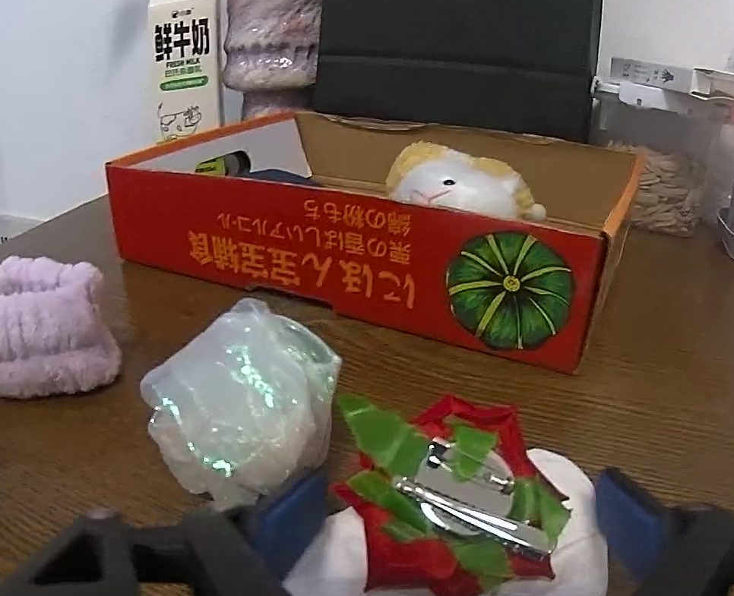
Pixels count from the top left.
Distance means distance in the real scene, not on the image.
Tell me how far it is between the point at (721, 474) and the point at (270, 210). 24.8 cm.
Is the point at (131, 86) further away from the camera than the point at (270, 210)? Yes.
Order the point at (431, 272) and the point at (721, 474) by distance to the camera: which is closest? The point at (721, 474).
what depth is the point at (390, 320) at 28.7 cm.
Tell me how far into the scene the point at (423, 379) sits, measured from the camera. 25.2 cm.
Tell me the distance from the camera to the point at (283, 322). 18.5 cm.
Please give distance of the point at (131, 86) from the point at (390, 320). 71.3 cm.
